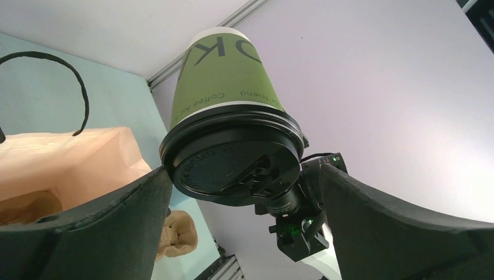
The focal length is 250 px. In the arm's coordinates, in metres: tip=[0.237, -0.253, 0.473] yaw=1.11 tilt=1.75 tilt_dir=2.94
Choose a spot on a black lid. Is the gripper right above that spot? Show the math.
Black lid: at (232, 149)
Going straight down, the gripper lands at: (245, 170)
Gap right in the picture ~ -0.022 m
Gap up in the picture ~ -0.011 m, after correcting for the viewing angle (in raw pixels, the point is above the landing spot)
Picture right, in the arm's axes = (cos(yaw), sin(yaw)) = (cos(1.11), sin(1.11)) = (0.445, 0.896)
Picture up, in the arm's axes = (-sin(yaw), cos(yaw)) = (-0.896, 0.445)
Move = gap right * picture right + gap up * picture up = -0.022 * (0.445, 0.896) + (-0.011) * (-0.896, 0.445) = (0.000, -0.025) m
Target = tip + move = (0.237, -0.253) + (0.000, -0.025) = (0.237, -0.278) m
Length of the move = sqrt(0.000**2 + (-0.025)**2) = 0.025 m
Lined up (within 0.02 m)? 0.025 >= 0.02, so no
